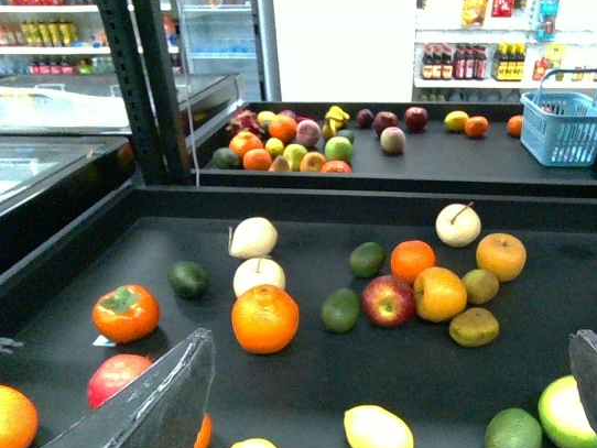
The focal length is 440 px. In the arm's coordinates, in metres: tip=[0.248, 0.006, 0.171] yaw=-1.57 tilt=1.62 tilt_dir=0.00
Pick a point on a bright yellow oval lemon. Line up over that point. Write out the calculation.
Bright yellow oval lemon: at (377, 436)
Going straight down, the gripper lands: below the image
Error right in the image: about 0.009 m
Error up in the image: about 0.260 m
Image right, in the arm's axes = (cos(yaw), sin(yaw)) = (cos(-1.57), sin(-1.57)) = (0.001, -1.000)
Image up, in the arm's axes = (-sin(yaw), cos(yaw)) = (1.000, 0.001)
Move = error right * image right + error up * image up = 0.009 * (0.001, -1.000) + 0.260 * (1.000, 0.001) = (0.260, -0.009) m
Target = tip + move = (0.248, 0.006) + (0.260, -0.009) = (0.508, -0.003) m
Length of the move = sqrt(0.260^2 + (-0.009)^2) = 0.260 m
Lined up already (within 0.02 m)? 0.260 >= 0.02, so no
